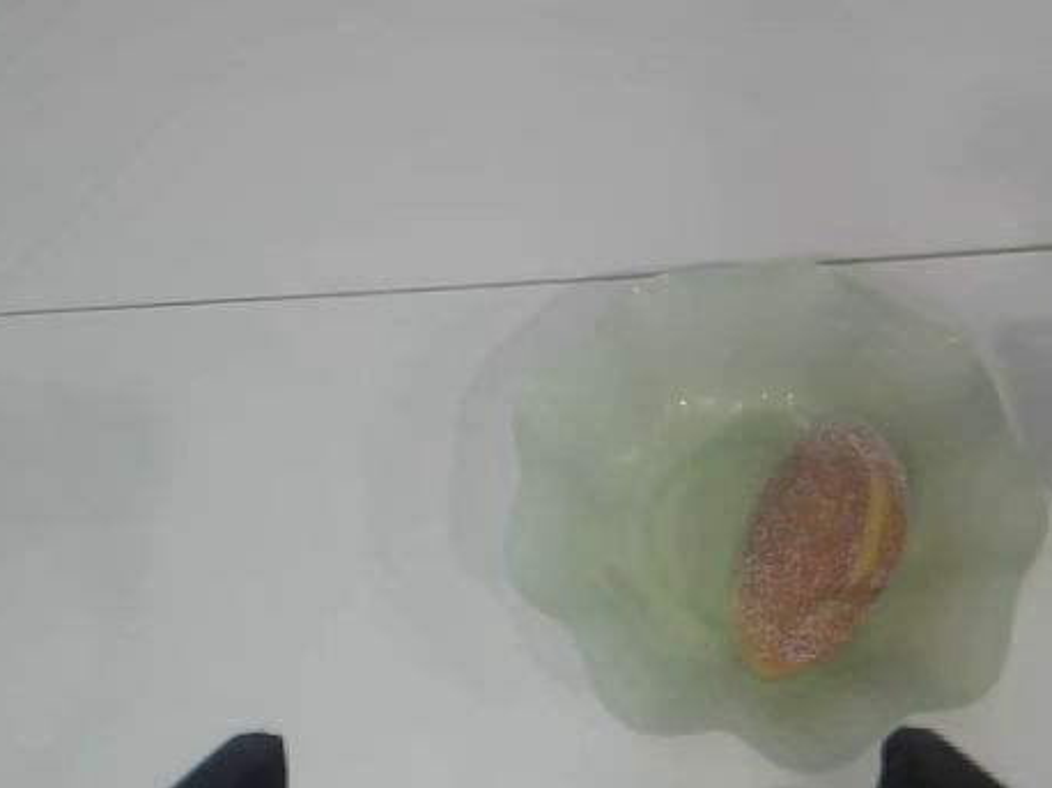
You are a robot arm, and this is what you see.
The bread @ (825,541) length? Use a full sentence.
The longest measurement of the bread @ (825,541) is around 11.3cm.
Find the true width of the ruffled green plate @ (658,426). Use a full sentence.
The breadth of the ruffled green plate @ (658,426) is about 21.2cm.
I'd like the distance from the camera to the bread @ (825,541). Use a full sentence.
The bread @ (825,541) sits 44.5cm from the camera.
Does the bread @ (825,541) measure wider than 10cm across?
no
